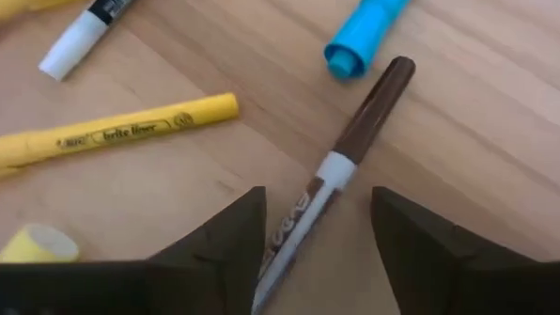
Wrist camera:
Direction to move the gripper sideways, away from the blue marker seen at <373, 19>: left.
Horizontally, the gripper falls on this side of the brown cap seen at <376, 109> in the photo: left
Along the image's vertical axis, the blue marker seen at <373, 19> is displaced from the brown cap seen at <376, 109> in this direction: up.
